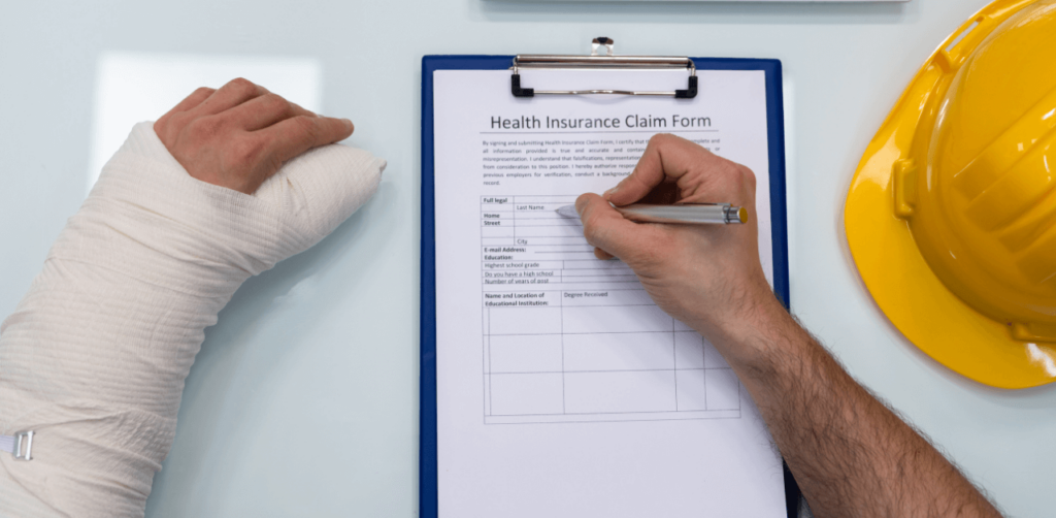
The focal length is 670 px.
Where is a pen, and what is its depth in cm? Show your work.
Location: (675, 214)
Endpoints: (558, 212), (746, 214)
Apparent span = √((746 - 558)² + (214 - 212)²) = 188 px
True span ≈ 10.6 cm
Distance = focal length × true span / apparent span = 670 × 10.6 / 188 = 37.8 cm
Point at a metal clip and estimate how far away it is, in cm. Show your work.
Location: (601, 63)
Endpoints: (510, 68), (696, 72)
Apparent span = √((696 - 510)² + (72 - 68)²) = 186 px
True span ≈ 12.9 cm
Distance = focal length × true span / apparent span = 670 × 12.9 / 186 = 46.5 cm
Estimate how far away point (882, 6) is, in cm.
48.8
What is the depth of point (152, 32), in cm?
46.5
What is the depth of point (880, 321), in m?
0.474
